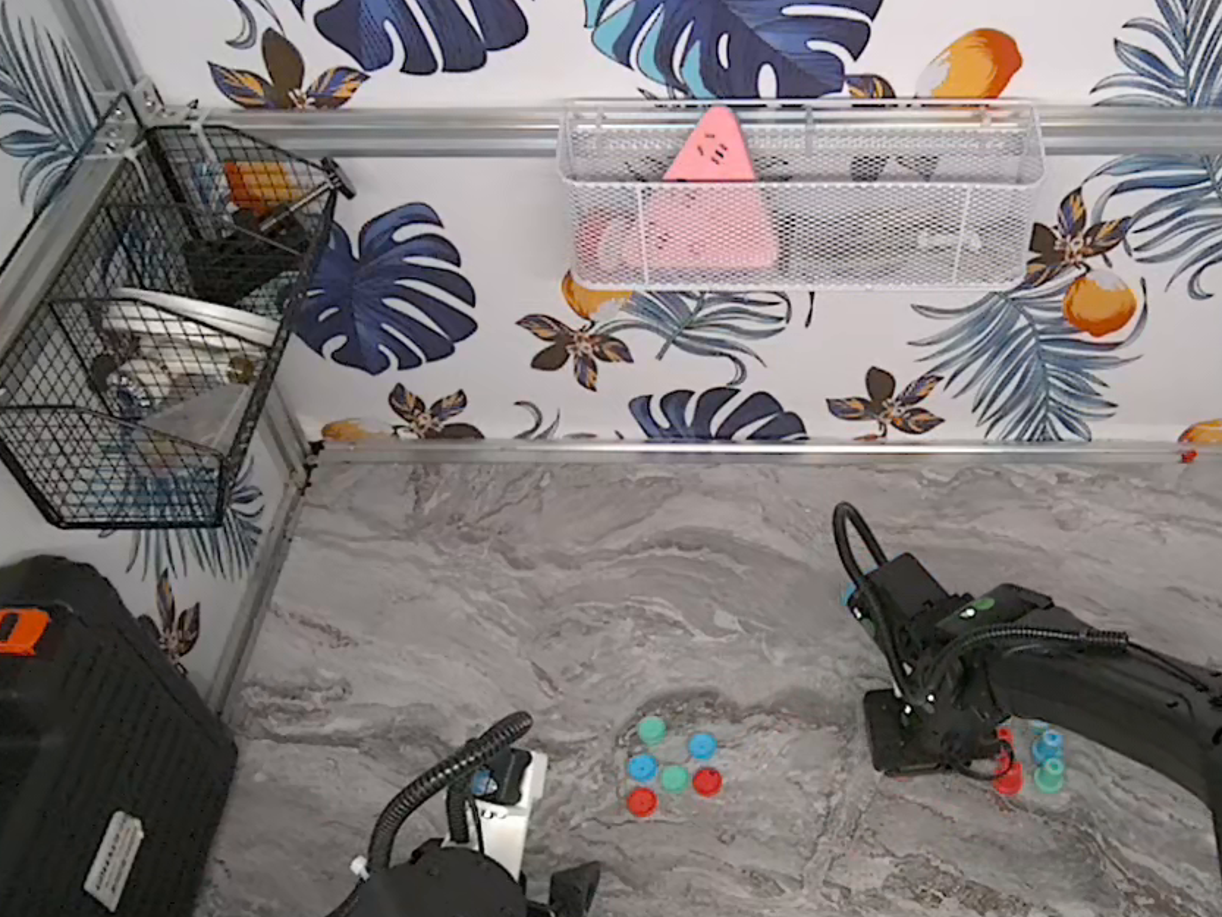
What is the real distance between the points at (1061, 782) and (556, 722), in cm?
46.3
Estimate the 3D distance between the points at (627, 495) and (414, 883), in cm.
74.9
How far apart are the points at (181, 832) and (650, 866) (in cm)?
37.8
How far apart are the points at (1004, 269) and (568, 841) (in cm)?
61.8
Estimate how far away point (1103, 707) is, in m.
0.609
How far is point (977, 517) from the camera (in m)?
1.188
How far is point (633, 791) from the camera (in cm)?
97.7
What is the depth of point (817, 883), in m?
0.925
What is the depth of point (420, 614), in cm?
110.7
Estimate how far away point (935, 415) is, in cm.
126.1
